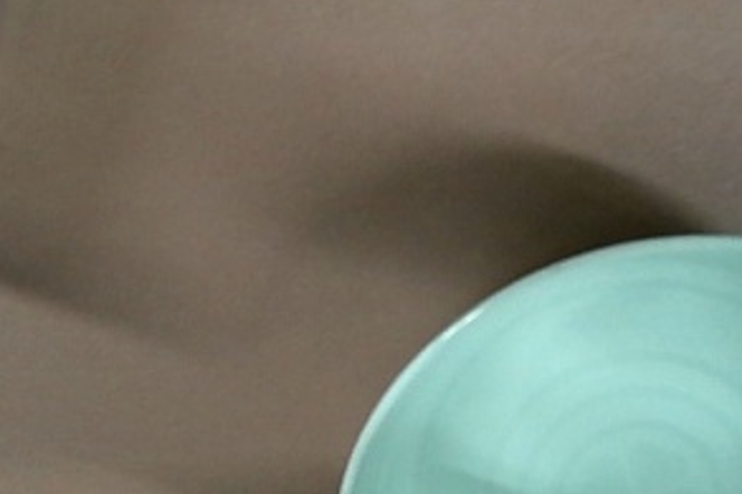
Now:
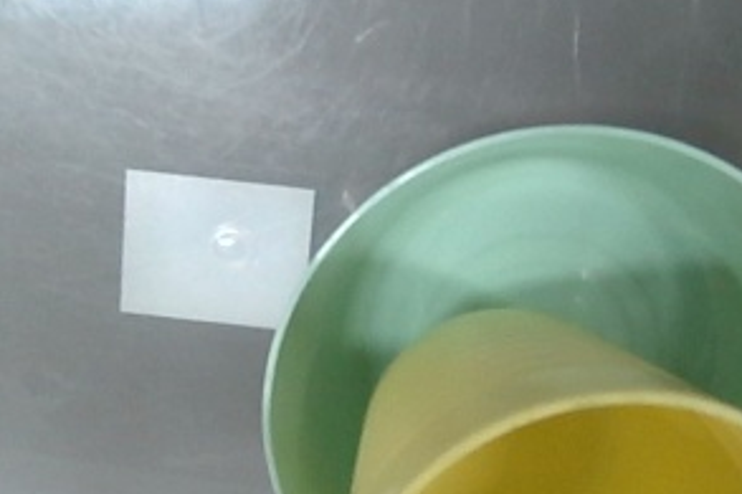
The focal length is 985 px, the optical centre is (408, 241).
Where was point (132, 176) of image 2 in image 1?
out of view
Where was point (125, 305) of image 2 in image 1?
out of view
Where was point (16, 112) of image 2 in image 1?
out of view
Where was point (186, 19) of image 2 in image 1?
out of view
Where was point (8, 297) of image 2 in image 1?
out of view
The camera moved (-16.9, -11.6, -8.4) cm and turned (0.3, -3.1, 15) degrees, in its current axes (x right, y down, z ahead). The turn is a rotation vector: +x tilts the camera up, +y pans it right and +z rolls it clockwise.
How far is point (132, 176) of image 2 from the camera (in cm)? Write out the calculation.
Same point in image 1: out of view, so can't triangulate
Depth: about 23.3 cm
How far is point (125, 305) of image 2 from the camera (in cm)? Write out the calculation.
Same point in image 1: out of view, so can't triangulate
Depth: about 24.1 cm
